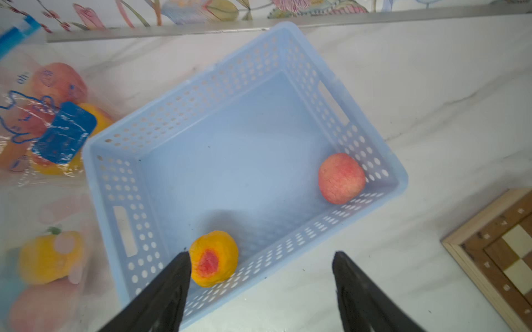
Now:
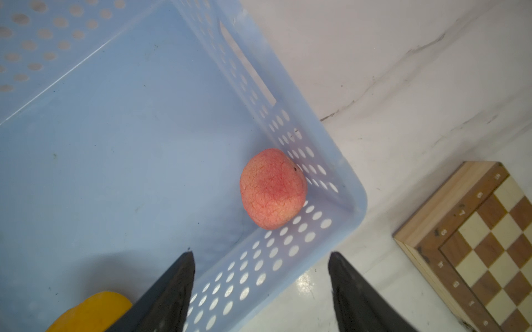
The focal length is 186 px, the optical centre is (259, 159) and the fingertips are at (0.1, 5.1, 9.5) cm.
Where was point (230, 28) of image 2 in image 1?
[327, 84]
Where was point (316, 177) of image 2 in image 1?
[372, 171]
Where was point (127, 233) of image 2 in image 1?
[238, 198]
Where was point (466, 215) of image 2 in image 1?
[508, 225]
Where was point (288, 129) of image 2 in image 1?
[355, 138]
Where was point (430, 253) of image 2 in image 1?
[475, 252]
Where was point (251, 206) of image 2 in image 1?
[328, 182]
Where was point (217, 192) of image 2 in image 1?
[299, 181]
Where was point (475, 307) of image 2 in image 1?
out of view
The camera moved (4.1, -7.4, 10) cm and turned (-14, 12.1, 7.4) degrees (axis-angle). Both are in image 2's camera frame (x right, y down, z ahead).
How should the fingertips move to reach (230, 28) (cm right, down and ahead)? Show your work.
In image 1: (327, 84)
Lens distortion: small
Corrected for the turn = (327, 84) rotated by (14, -12.1, -7.4) degrees = (278, 23)
Shift in x = 278 - 230 = 48 px
Pixels from centre = 278 - 259 = 19 px
Depth = (focal length · move right - pixels from centre · move ahead) / shift = (186 · 4.1 - 19 · 10) / 48 = (762.6 - 190) / 48 = 572.6 / 48 = 11.9 cm
Right of the camera ≈ -1.9 cm
Down from the camera ≈ -7.8 cm
Offset = (right, down, depth) - fingertips = (-1.9, -7.8, 11.9) - (0.1, 5.1, 9.5) = (-2.0, -12.9, 2.4) cm
Would the fingertips close on that exact spot? no
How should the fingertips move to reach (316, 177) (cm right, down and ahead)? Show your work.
In image 1: (372, 171)
Lens distortion: small
Corrected for the turn = (372, 171) rotated by (14, -12.1, -7.4) degrees = (323, 115)
Shift in y = 115 - 177 = -62 px
Pixels from centre = 115 - 159 = -44 px
Depth = (focal length · move down - pixels from centre · move ahead) / shift = (186 · (-7.4) - (-44) · 10) / (-62) = (-1376.4 - (-440)) / (-62) = -936.4 / (-62) = 15.1 cm
Right of the camera = (x - centre x) · depth / focal length = (316 - 259) · 15.1 / 186 = 4.6 cm
Down from the camera = (y - centre y) · depth / focal length = (177 - 159) · 15.1 / 186 = 1.5 cm
Offset = (right, down, depth) - fingertips = (4.6, 1.5, 15.1) - (0.1, 5.1, 9.5) = (4.5, -3.6, 5.6) cm
Would the fingertips close on that exact spot? no
